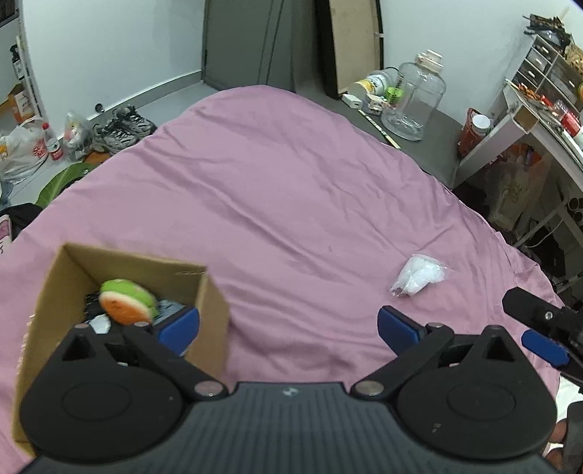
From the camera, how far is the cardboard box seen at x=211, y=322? approx. 19.7 centimeters
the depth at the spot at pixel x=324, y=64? approx. 61.0 centimeters
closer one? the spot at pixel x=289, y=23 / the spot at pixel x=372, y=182 the spot at pixel x=372, y=182
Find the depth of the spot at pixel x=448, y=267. approx. 35.2 centimeters
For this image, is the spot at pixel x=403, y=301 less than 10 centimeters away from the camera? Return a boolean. false
